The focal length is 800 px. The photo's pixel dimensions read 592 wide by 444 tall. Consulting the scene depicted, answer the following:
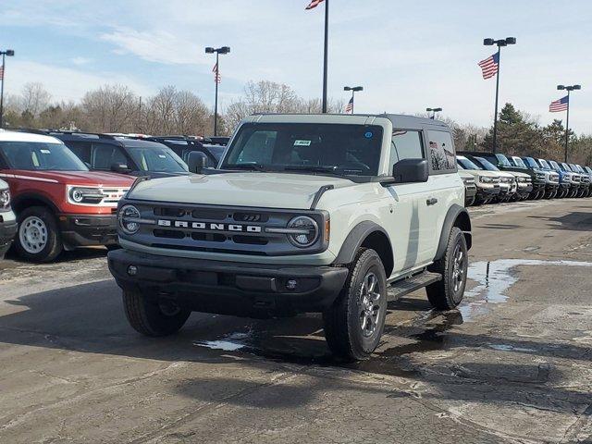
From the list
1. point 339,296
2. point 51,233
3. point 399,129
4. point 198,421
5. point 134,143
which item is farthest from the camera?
point 134,143

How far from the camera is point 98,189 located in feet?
36.2

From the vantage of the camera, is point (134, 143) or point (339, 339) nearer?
point (339, 339)

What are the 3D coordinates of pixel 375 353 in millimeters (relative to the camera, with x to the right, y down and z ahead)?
(631, 1052, 6414)

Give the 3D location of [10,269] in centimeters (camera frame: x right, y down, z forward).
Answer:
(-367, 61, 1033)

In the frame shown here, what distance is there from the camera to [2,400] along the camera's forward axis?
5031mm

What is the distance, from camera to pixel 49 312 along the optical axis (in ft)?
25.6

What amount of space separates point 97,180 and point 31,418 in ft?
22.1

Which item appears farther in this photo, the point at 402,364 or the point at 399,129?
the point at 399,129

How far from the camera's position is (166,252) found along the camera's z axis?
5.96 metres

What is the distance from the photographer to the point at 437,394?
17.5 feet

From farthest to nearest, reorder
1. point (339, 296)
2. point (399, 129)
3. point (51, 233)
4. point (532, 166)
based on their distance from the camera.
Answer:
point (532, 166) > point (51, 233) > point (399, 129) > point (339, 296)

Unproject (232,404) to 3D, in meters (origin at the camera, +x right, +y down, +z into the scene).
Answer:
(-0.40, 1.14, 5.01)

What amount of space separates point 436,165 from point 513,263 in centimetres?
479

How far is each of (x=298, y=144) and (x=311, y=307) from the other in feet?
6.58

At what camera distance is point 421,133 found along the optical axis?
7.95 metres

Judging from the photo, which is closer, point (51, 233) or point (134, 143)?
point (51, 233)

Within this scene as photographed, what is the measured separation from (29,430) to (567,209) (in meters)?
26.1

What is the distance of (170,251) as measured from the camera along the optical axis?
19.5 ft

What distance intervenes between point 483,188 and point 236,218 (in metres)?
22.5

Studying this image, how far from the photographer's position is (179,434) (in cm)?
448

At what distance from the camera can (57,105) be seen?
78.1 metres

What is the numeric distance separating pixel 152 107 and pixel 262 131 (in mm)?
56116
